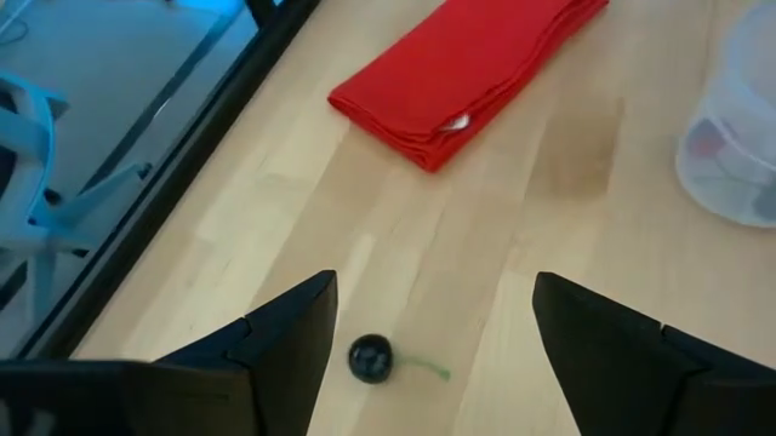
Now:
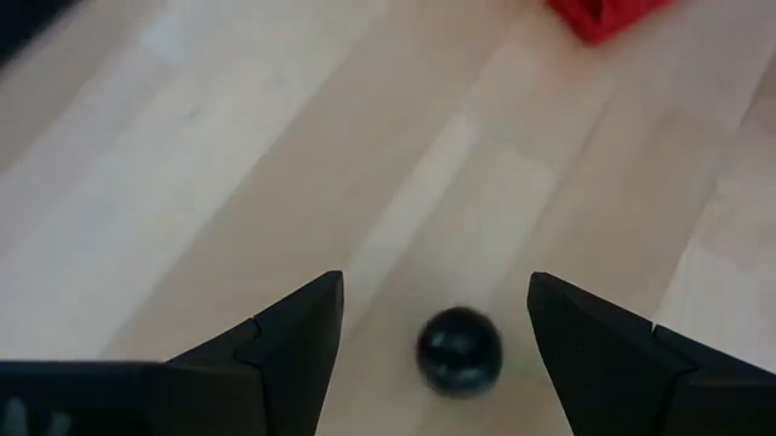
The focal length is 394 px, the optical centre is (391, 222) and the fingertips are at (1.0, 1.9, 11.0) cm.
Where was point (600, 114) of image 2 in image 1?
[443, 211]
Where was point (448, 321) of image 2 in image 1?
[362, 341]
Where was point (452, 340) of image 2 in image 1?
[365, 351]
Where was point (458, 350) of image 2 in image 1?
[368, 355]
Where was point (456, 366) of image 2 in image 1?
[370, 364]
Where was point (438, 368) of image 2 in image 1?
[360, 366]
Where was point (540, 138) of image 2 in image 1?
[410, 234]
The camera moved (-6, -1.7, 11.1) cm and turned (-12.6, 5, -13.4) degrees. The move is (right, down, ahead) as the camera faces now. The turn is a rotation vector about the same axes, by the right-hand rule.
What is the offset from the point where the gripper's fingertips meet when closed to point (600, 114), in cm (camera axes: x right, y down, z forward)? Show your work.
Same point in image 1: (443, 211)
Lens distortion: small
Corrected for the turn = (443, 211) rotated by (12.6, -5, 13.4) degrees = (421, 132)
Shift in x = 421 - 600 = -179 px
Pixels from centre = 421 - 391 = 30 px
Depth = (focal length * move right - pixels from centre * move ahead) / shift = (394 * (-6) - 30 * 11.1) / (-179) = (-2364 - 333) / (-179) = -2697 / (-179) = 15.1 cm
Right of the camera ≈ 8.2 cm
Down from the camera ≈ -4.2 cm
Offset = (right, down, depth) - fingertips = (8.2, -4.2, 15.1) - (1.0, 1.9, 11.0) = (7.2, -6.1, 4.1) cm
If I closed now, would that point be between the fingertips? no
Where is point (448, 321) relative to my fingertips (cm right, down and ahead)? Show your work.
Same point in image 1: (362, 341)
Lens distortion: small
Corrected for the turn = (362, 341) rotated by (12.6, -5, 13.4) degrees = (313, 239)
Shift in x = 313 - 448 = -135 px
Pixels from centre = 313 - 391 = -78 px
Depth = (focal length * move right - pixels from centre * move ahead) / shift = (394 * (-6) - (-78) * 11.1) / (-135) = (-2364 - (-865.8)) / (-135) = -1498.2 / (-135) = 11.1 cm
Right of the camera = (x - centre x) * depth / focal length = (448 - 391) * 11.1 / 394 = 1.6 cm
Down from the camera = (y - centre y) * depth / focal length = (321 - 222) * 11.1 / 394 = 2.8 cm
Offset = (right, down, depth) - fingertips = (1.6, 2.8, 11.1) - (1.0, 1.9, 11.0) = (0.6, 0.9, 0.1) cm
If I closed now, would that point be between the fingertips? yes
